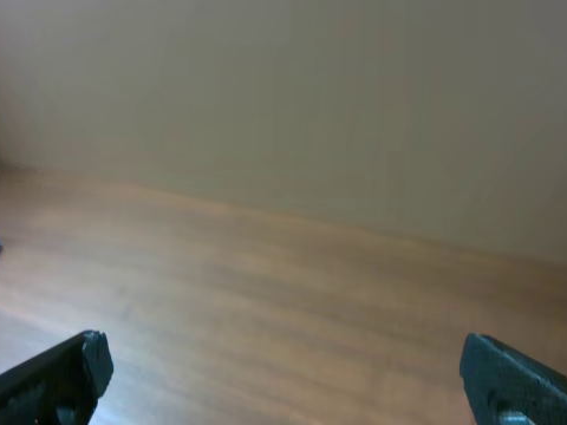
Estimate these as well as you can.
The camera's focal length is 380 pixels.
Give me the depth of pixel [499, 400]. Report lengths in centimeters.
8.1 centimeters
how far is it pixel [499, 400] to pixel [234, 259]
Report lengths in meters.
0.563 meters
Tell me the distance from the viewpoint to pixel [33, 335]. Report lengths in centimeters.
49.3 centimeters
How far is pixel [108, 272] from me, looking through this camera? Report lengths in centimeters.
60.1 centimeters
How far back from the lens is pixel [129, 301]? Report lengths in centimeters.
54.4 centimeters
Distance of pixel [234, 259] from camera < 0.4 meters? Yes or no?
no
